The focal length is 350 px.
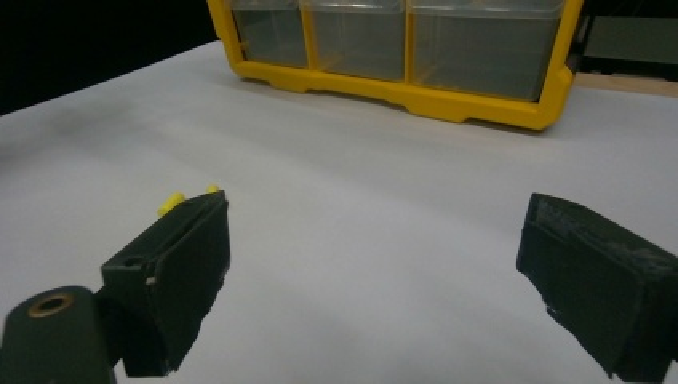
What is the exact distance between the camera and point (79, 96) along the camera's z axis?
50.0 cm

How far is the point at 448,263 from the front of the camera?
202mm

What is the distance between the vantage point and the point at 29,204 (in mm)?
295

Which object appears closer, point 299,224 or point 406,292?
point 406,292

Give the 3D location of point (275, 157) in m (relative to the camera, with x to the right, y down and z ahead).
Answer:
(-0.056, -0.030, 0.313)

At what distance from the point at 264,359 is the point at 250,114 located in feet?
0.941

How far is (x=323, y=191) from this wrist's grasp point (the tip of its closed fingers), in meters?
0.157

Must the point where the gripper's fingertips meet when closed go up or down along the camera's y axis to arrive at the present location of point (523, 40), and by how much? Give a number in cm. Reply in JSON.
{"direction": "up", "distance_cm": 12.4}

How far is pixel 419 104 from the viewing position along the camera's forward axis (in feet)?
1.110

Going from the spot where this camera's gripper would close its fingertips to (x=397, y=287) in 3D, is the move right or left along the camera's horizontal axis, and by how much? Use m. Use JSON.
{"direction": "right", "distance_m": 0.024}

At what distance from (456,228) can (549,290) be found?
0.465 feet

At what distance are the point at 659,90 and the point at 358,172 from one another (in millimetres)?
324

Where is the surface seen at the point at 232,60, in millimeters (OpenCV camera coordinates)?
(-140, -174, 460)

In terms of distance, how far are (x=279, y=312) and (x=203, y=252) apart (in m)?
0.121

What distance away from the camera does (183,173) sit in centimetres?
30.8

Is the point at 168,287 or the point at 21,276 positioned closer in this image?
the point at 168,287

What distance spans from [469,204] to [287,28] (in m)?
0.289

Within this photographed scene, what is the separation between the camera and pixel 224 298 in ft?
0.652

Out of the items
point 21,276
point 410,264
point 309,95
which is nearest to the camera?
point 410,264

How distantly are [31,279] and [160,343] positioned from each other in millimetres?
235

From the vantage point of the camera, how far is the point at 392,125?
13.29 inches

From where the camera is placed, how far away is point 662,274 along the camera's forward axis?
0.059m

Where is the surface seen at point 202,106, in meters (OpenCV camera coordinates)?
(-0.167, -0.105, 0.426)

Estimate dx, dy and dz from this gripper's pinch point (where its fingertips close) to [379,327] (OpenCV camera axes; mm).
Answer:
(12, 62, 63)

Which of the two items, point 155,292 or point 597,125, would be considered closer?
point 155,292

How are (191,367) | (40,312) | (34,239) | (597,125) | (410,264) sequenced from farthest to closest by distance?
(597,125), (34,239), (410,264), (191,367), (40,312)

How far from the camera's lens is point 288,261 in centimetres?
21.6
